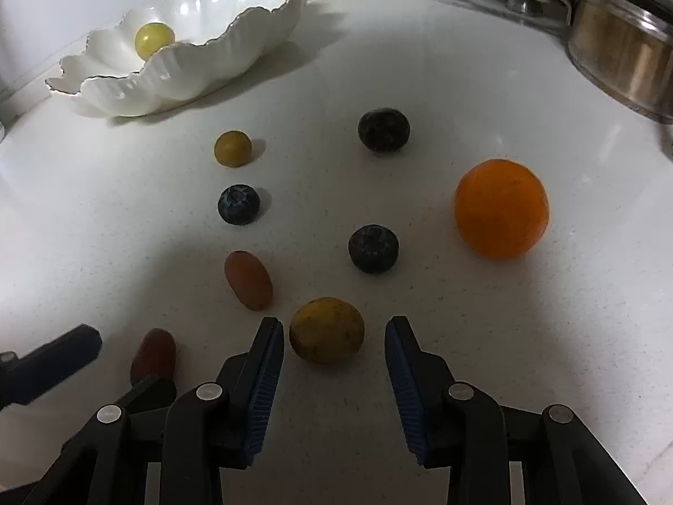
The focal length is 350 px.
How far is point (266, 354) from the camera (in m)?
0.097
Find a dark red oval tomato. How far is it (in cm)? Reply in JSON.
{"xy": [154, 352], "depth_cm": 12.6}
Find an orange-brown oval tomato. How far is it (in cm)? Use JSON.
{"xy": [248, 279], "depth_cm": 14.4}
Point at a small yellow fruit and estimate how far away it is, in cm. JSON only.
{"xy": [233, 148], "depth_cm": 19.3}
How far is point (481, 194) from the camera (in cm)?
13.5
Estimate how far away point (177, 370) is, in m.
0.133
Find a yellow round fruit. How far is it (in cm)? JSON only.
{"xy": [327, 329], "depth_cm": 11.6}
